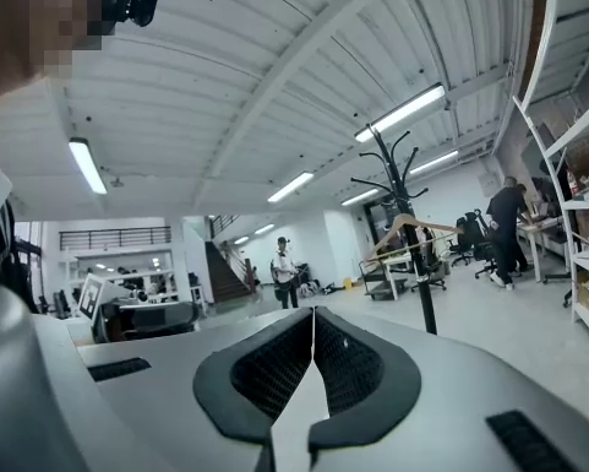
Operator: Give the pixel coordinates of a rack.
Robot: (420, 274)
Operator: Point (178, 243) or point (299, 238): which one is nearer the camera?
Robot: Point (178, 243).
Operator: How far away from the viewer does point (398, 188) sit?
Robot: Close to 2.5ft.
